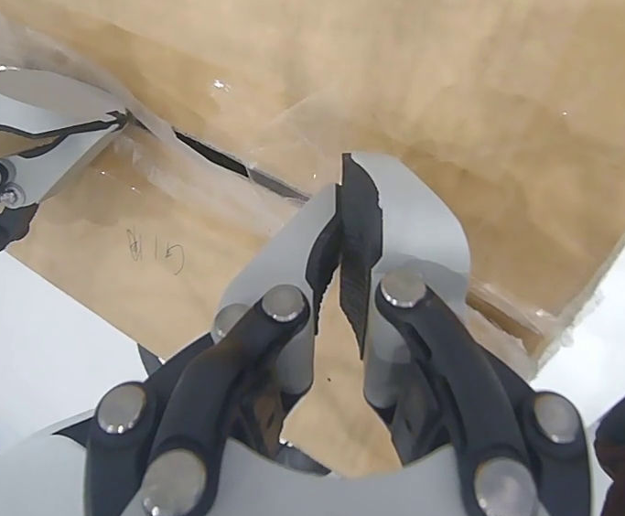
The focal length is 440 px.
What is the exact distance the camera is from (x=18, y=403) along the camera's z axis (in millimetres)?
2423

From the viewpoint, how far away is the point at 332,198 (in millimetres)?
119

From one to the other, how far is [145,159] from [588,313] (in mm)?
285

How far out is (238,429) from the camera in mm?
73

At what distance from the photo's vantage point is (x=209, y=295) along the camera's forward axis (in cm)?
21.1

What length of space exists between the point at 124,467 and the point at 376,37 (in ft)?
0.390

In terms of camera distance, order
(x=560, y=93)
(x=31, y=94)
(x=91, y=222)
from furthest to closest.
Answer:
(x=91, y=222)
(x=31, y=94)
(x=560, y=93)

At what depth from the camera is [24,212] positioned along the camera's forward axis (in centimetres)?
18.4

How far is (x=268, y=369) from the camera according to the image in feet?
0.264

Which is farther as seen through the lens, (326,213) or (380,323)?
(326,213)

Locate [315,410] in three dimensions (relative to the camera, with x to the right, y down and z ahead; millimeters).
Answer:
(0, 68, 209)

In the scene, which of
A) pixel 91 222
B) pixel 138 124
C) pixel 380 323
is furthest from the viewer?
pixel 91 222

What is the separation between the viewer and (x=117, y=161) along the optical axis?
202 mm

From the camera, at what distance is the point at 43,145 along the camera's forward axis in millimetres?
166

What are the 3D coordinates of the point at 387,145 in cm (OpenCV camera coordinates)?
(2.1, -3.3, 12.7)

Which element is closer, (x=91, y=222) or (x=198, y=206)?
(x=198, y=206)

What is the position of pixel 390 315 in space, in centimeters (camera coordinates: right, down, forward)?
(1.3, 1.0, 8.0)

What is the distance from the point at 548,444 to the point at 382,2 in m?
0.118

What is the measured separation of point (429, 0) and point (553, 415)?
0.353 feet

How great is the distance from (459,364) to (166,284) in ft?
0.577

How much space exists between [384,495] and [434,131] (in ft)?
0.301

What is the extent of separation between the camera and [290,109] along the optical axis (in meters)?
0.151

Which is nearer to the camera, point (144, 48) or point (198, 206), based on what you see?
point (144, 48)
